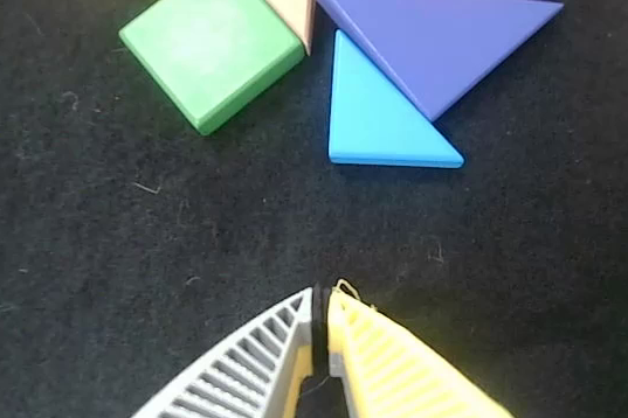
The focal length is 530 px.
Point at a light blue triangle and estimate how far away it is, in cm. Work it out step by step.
Pixel: (382, 119)
Opposite edges: (332, 162), (403, 94)
Size in pixels = √((403 − 332)² + (162 − 94)²) = 98 px
True size ≈ 2.6 cm
Depth = focal length × true size / size in pixels = 530 × 2.6 / 98 = 14.1 cm
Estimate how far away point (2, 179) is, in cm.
14.3
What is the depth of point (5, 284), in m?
0.140
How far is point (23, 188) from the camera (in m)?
0.143
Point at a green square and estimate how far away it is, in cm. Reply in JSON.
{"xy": [213, 40], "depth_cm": 14.5}
